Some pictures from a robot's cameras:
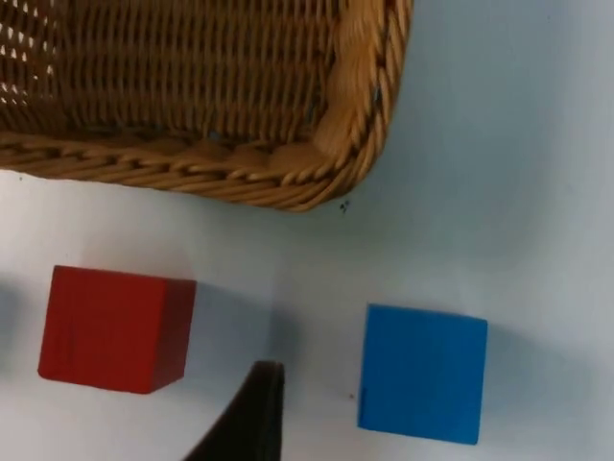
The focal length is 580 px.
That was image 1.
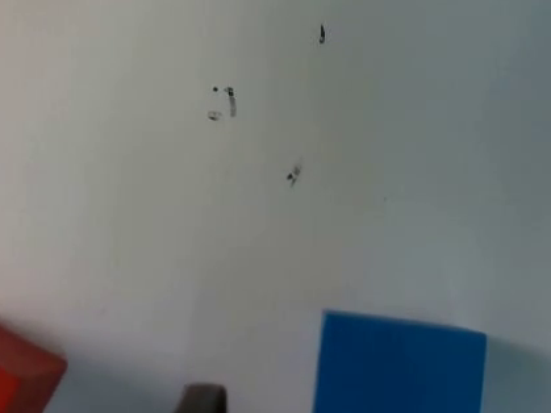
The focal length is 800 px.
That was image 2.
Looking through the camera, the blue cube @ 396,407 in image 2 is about 0.235 metres away.
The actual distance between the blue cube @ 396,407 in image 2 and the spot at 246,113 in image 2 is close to 0.121 metres.
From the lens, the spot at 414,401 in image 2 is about 0.235 metres away.
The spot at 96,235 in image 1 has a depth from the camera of 0.303 metres.
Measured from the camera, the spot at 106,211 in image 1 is 0.303 metres away.
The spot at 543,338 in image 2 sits 0.284 metres from the camera.
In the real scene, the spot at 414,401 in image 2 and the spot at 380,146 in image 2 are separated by 0.098 metres, point to point.
